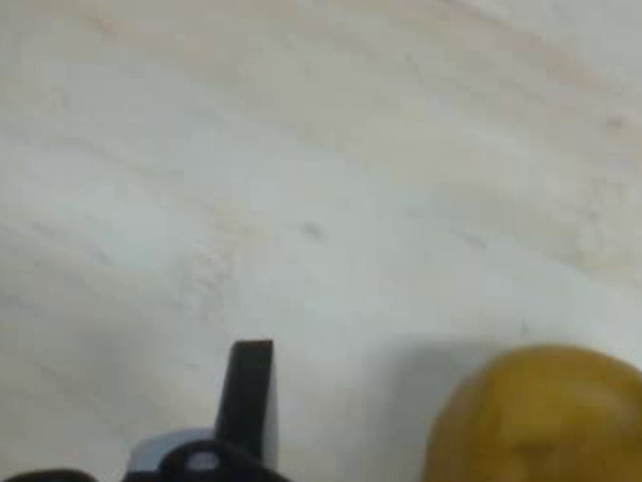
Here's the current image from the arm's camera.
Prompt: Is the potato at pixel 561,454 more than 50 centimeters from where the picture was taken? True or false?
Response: false

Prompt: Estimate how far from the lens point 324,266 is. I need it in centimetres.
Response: 25.9 centimeters

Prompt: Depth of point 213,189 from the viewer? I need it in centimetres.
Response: 26.0 centimeters

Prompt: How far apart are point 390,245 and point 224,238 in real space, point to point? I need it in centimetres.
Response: 3.8 centimeters

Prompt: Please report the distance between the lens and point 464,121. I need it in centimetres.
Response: 26.9 centimeters

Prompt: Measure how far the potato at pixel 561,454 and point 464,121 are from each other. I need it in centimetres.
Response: 8.9 centimeters

